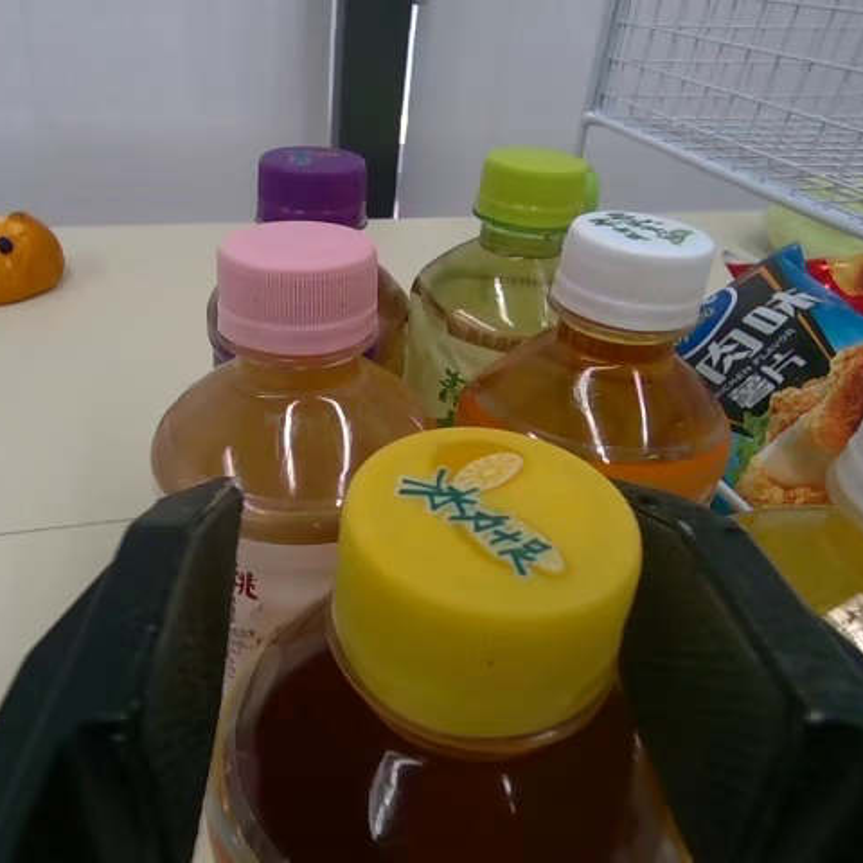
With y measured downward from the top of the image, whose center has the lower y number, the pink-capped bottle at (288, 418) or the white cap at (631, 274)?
the white cap
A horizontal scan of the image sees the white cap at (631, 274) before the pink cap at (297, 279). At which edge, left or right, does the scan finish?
left
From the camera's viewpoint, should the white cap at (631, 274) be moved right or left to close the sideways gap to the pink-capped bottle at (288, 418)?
left
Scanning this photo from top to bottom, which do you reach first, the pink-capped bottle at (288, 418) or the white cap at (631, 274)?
the white cap
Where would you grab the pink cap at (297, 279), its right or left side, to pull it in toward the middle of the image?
right
